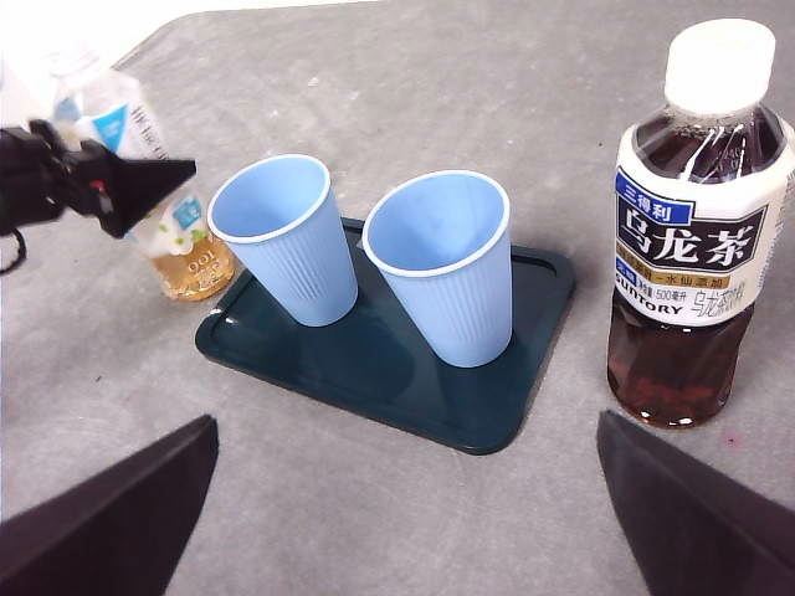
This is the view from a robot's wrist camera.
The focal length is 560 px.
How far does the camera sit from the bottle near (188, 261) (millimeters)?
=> About 444 mm.
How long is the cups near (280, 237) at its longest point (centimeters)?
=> I make the cups near (280, 237) about 11.8 cm.
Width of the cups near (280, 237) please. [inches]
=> About 2.8 in.
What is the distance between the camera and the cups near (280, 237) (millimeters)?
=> The cups near (280, 237) sits about 339 mm away.
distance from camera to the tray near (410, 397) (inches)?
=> Approximately 14.1 in.
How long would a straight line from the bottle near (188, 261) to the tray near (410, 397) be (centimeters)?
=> Somewhere around 21.7 cm.
